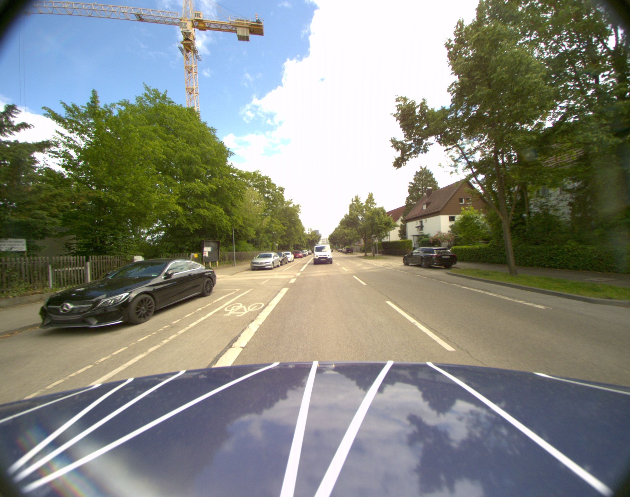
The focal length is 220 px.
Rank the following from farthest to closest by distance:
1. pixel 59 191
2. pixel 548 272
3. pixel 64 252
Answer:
1. pixel 548 272
2. pixel 64 252
3. pixel 59 191

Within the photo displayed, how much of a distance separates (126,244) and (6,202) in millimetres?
4040

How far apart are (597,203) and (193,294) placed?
64.2 feet

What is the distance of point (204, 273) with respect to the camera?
25.7 ft

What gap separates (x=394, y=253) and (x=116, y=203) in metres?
32.8

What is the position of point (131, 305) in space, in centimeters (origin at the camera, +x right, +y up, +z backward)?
(-397, -117, -474)

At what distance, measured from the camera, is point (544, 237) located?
11.7 metres

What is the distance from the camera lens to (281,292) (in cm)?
880

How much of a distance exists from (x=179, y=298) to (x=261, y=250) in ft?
87.1

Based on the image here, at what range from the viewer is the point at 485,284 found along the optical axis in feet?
29.3

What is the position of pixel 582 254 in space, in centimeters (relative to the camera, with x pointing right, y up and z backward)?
(1178, -16, -980)

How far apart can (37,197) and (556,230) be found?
20818mm

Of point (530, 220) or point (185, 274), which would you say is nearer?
point (185, 274)

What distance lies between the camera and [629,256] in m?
8.41

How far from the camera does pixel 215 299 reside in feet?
25.7

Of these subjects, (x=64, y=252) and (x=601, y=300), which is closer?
(x=601, y=300)

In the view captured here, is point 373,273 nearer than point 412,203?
Yes

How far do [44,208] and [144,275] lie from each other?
3577mm

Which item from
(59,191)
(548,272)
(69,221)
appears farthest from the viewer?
(548,272)

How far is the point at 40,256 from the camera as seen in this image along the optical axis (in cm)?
896

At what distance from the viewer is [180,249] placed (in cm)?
1627

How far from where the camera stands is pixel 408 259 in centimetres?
1761

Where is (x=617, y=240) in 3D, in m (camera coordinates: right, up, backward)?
(11.79, 0.41, -8.65)
